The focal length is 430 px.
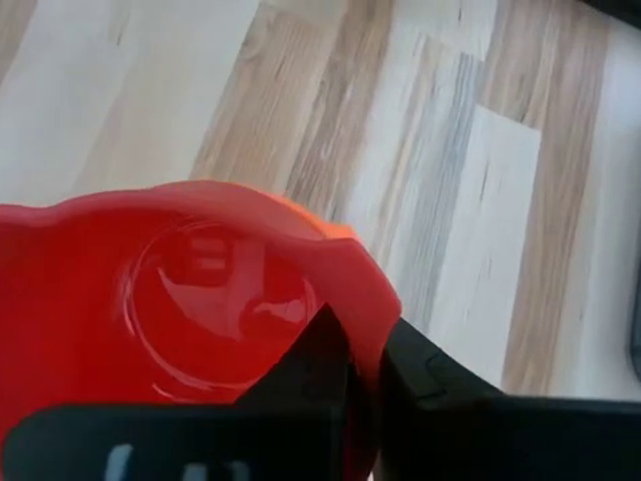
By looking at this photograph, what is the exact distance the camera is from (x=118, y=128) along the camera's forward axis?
189mm

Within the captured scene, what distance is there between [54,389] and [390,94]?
0.20 metres

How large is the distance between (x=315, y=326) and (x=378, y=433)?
22 mm

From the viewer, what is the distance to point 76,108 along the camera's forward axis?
0.19m

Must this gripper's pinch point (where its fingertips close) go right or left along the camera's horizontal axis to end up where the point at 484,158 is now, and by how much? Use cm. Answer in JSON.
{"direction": "right", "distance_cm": 8.4}

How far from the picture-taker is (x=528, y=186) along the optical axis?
0.24m

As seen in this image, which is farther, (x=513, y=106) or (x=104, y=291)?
(x=513, y=106)

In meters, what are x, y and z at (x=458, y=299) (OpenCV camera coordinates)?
(0.069, 0.030, 0.218)

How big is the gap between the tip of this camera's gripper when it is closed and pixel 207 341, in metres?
0.05

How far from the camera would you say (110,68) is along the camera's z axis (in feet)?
0.64

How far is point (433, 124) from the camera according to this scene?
0.775 feet

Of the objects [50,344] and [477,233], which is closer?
[50,344]

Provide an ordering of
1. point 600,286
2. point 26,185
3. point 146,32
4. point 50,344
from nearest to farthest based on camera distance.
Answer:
point 50,344 < point 26,185 < point 146,32 < point 600,286

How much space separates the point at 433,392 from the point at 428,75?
21.7 cm

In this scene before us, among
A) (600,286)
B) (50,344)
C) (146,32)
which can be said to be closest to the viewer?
(50,344)

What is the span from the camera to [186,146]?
0.645 feet

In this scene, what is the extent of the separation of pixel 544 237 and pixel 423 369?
20.3cm

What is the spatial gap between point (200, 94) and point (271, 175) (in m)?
0.05

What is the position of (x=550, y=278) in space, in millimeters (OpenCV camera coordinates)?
(123, 21, 236)

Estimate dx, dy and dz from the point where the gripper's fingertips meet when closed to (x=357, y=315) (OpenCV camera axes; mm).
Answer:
(1, -5, -25)

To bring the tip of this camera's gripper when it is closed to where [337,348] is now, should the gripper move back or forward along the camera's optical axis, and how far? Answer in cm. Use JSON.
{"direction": "back", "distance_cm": 3.4}

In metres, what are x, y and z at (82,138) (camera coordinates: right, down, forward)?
(-0.105, -0.045, 0.184)

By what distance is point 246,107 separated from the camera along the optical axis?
20.9cm

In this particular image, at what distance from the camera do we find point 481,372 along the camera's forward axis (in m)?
0.21

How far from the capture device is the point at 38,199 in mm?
174

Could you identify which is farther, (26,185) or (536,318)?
(536,318)

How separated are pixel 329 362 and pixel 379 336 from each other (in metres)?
0.01
